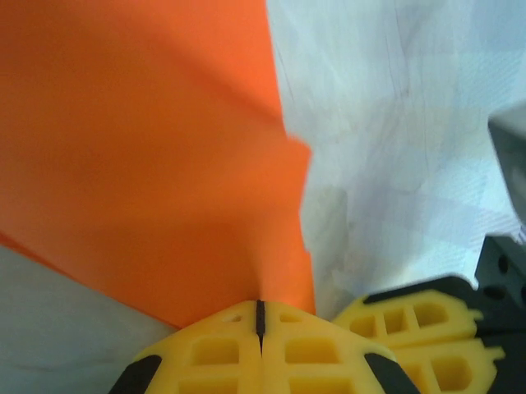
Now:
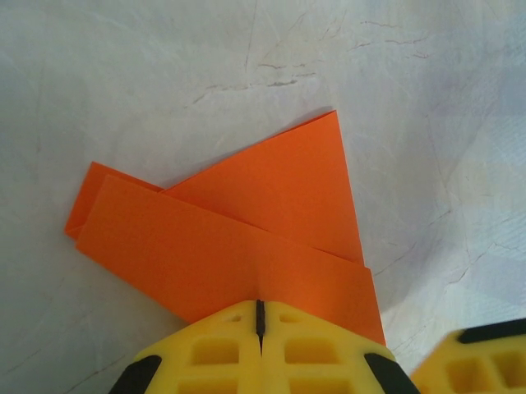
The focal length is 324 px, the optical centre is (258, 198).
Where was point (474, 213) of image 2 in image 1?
[437, 109]
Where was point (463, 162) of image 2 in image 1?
[430, 25]
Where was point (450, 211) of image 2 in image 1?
[409, 93]
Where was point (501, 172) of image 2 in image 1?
[472, 64]
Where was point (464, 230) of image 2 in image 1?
[424, 127]
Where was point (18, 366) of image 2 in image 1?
out of view
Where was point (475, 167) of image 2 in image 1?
[443, 41]
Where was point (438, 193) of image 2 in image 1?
[394, 57]
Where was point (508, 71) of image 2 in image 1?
out of view
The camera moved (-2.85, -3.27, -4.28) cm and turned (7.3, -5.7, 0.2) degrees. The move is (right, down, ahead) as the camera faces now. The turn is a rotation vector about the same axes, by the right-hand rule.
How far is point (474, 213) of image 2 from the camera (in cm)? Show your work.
Match in image 1: (437, 109)
Lens distortion: small
With the camera's turn undone = (437, 109) rotated by (-7.3, 5.7, -0.2) degrees = (476, 147)
Shift in y = 147 - 213 = -66 px
Pixels from centre = 147 - 198 = -51 px
Depth = (focal length · move down - pixels from centre · move ahead) / shift = (324 · (-3.27) - (-51) · (-4.28)) / (-66) = (-1059.48 - 218.28) / (-66) = -1277.76 / (-66) = 19.4 cm
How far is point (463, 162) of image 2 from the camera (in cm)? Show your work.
Match in image 1: (430, 25)
Lens distortion: small
With the camera's turn undone = (430, 25) rotated by (-7.3, 5.7, -0.2) degrees = (461, 66)
Shift in y = 66 - 162 = -96 px
Pixels from centre = 66 - 198 = -132 px
Depth = (focal length · move down - pixels from centre · move ahead) / shift = (324 · (-3.27) - (-132) · (-4.28)) / (-96) = (-1059.48 - 564.96) / (-96) = -1624.44 / (-96) = 16.9 cm
